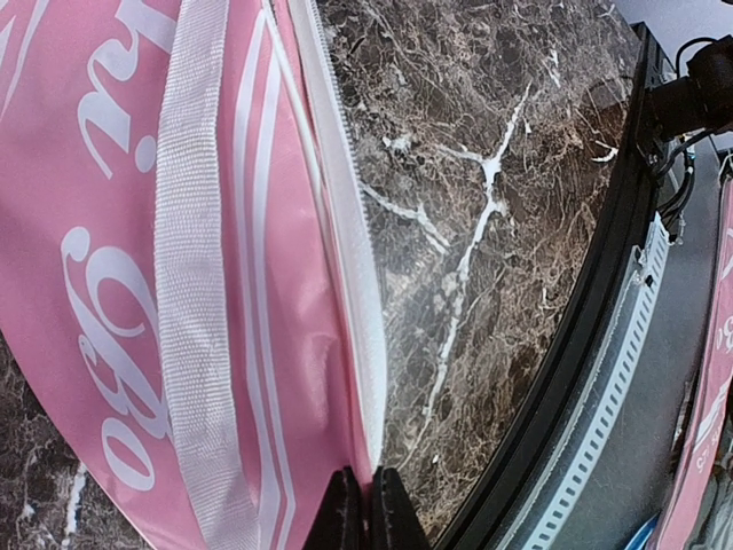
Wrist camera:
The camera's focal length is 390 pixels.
The real-world distance between the surface at 630,28 and the surface at 696,267 is approximately 0.34m.
The surface at 609,377 is at a depth of 0.28m.
Seen from the camera, the surface at 630,28 lies at a depth of 0.37m.
The distance from the camera to the surface at 375,53 is 0.21m.
The distance from the camera to the surface at 105,276 is 0.14m.
In the depth comparison of the surface at 696,267 and the surface at 583,69, the closer one is the surface at 583,69.
The straight-line distance between the surface at 105,276 and the surface at 375,53 is 0.19m.
